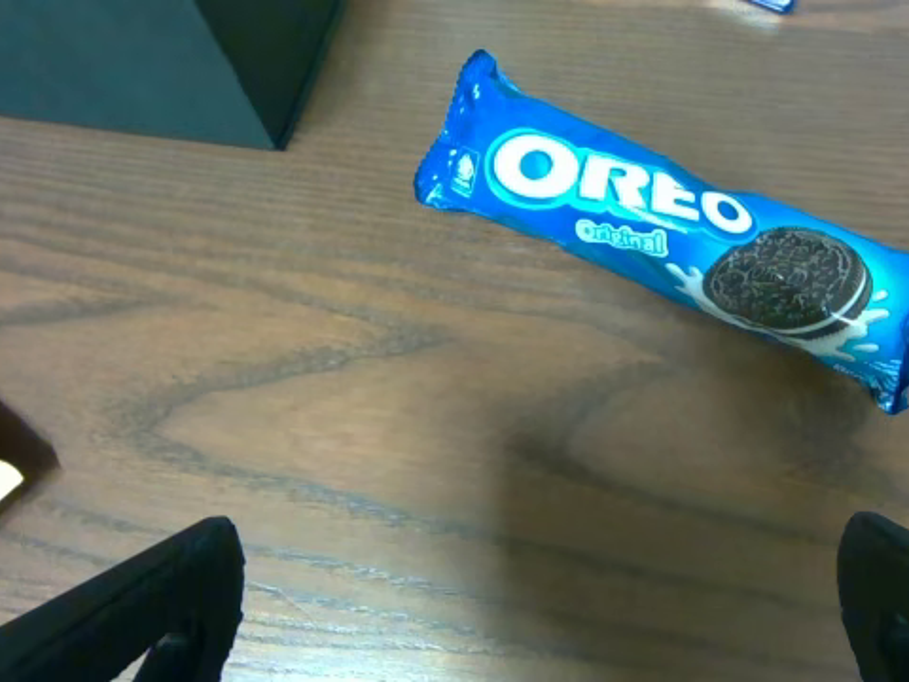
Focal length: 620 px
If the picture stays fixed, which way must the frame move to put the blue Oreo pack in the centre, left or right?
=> right
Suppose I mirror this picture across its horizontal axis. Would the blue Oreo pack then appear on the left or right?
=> right
